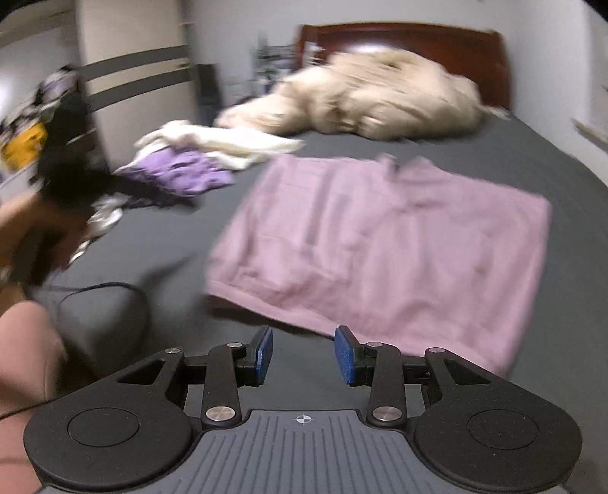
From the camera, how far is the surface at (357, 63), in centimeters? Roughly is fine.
89 centimeters

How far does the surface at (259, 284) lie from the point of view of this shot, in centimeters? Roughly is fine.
29 centimeters

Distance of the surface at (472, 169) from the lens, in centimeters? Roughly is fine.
53 centimeters

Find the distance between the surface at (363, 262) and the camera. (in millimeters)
299 millimeters

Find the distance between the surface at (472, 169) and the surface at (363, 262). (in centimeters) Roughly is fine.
44 centimeters

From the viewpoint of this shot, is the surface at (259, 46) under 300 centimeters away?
Yes

